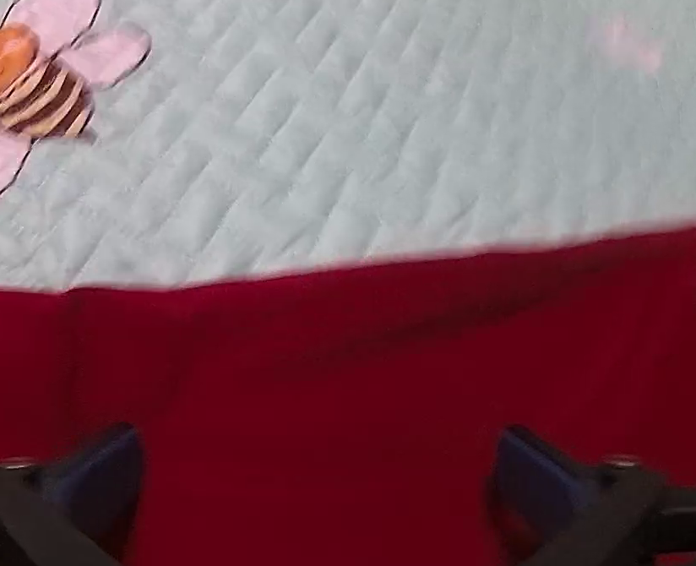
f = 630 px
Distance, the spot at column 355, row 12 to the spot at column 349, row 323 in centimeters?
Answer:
17.7
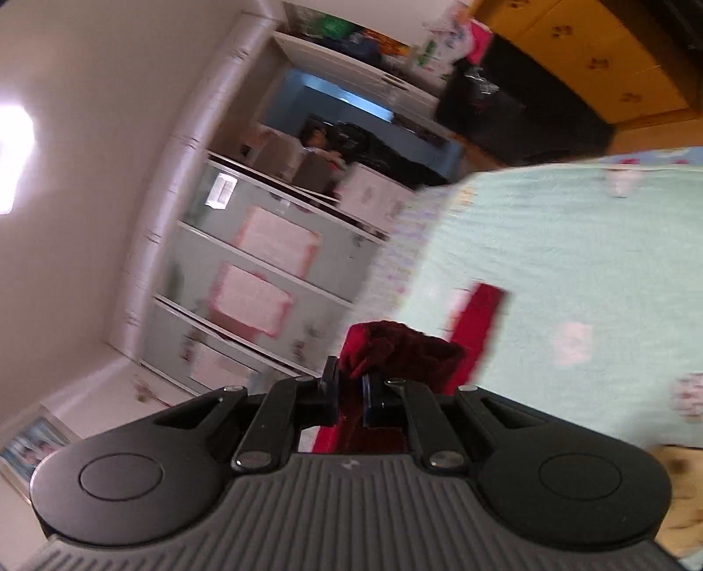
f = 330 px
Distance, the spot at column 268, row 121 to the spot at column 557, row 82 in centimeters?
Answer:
271.1
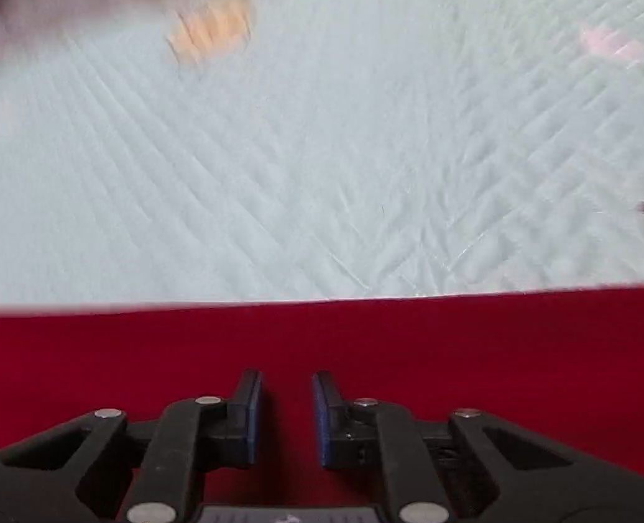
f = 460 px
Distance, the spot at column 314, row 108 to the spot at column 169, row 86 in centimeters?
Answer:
17.3
